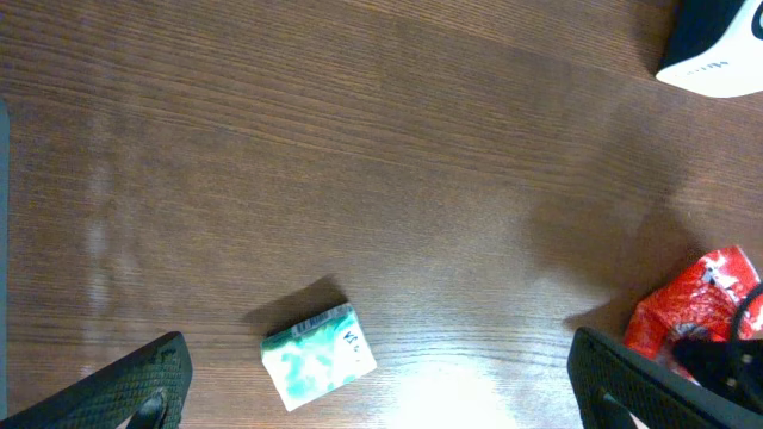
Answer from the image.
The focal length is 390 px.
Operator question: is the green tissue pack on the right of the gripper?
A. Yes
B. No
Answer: B.
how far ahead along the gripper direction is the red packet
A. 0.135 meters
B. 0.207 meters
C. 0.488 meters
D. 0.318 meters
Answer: B.
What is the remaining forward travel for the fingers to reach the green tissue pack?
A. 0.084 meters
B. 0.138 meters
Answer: B.
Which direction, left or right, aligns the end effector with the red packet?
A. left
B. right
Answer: B.
